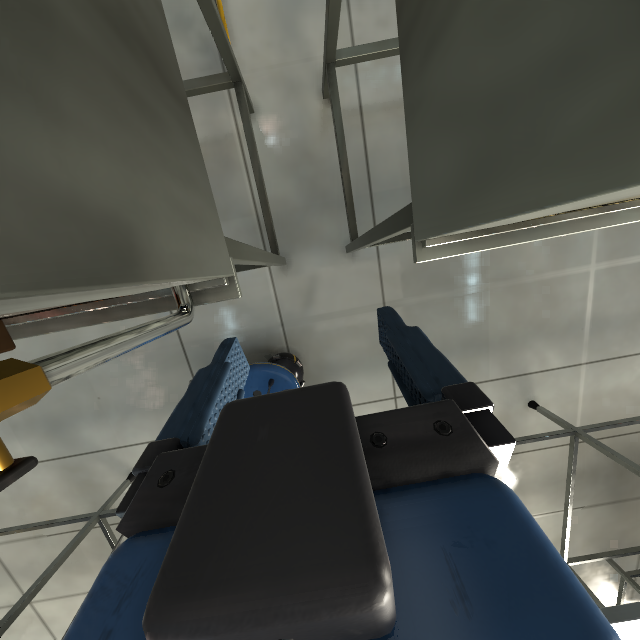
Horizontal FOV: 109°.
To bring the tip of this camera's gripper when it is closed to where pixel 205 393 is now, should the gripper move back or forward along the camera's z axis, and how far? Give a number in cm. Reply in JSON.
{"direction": "back", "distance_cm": 5.0}

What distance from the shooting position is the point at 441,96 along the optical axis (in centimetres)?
24.5

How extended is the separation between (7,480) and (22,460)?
0.035ft

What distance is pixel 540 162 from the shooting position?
6.25 inches

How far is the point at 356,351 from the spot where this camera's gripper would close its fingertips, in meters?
1.236

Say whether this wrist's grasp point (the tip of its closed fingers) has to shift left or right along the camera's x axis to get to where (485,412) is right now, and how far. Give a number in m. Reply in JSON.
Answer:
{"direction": "right", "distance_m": 0.061}

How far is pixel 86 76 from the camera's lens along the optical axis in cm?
14.4

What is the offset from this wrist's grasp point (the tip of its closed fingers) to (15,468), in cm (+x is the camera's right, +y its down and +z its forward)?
(-16.1, 6.8, -3.3)

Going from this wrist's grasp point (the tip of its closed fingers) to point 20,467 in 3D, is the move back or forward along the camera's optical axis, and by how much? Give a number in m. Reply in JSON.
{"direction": "back", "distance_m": 0.031}

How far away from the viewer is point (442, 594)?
37 mm

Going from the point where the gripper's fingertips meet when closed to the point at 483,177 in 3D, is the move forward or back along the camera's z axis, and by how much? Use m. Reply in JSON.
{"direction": "forward", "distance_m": 0.052}

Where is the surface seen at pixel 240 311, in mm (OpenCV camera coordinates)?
(-452, -48, 1285)

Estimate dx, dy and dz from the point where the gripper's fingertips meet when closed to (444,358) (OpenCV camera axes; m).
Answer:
(0.060, 0.003, -0.060)

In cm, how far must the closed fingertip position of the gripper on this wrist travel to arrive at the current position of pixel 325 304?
113.7

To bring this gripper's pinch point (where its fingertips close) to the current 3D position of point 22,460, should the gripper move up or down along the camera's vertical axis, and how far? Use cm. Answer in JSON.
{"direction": "down", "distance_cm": 6.7}

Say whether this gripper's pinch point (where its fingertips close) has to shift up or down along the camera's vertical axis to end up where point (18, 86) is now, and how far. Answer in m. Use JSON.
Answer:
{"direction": "up", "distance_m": 0.122}

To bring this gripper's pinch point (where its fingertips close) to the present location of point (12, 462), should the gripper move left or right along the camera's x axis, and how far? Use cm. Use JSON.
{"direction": "left", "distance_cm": 16.4}

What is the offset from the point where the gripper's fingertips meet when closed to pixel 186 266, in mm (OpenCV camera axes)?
(-121, -65, 60)
